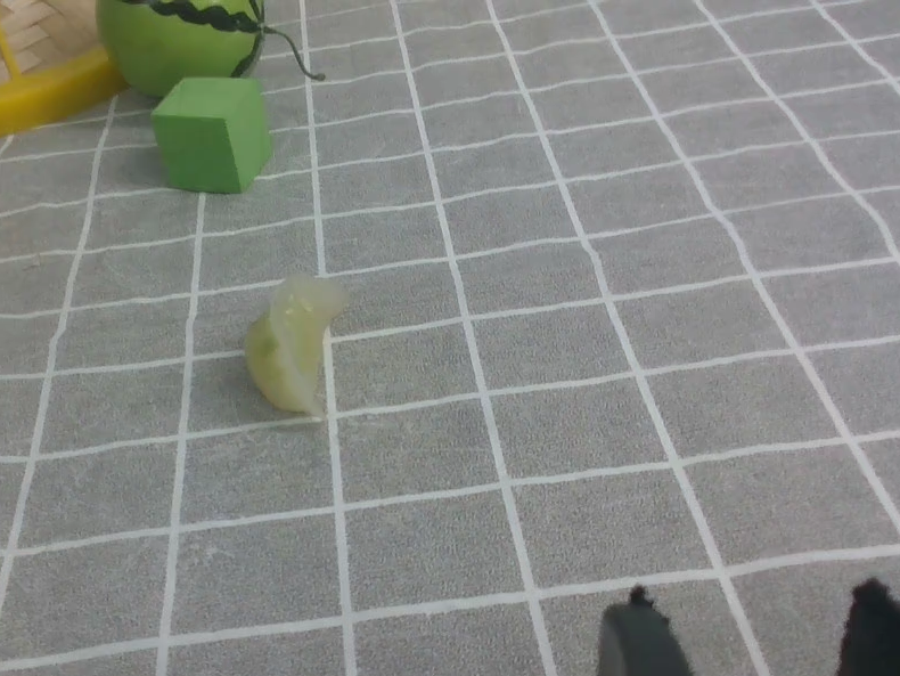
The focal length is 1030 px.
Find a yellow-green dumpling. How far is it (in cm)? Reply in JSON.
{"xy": [289, 342], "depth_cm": 33.0}
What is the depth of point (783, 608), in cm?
25.7
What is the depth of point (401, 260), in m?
0.385
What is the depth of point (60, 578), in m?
0.296
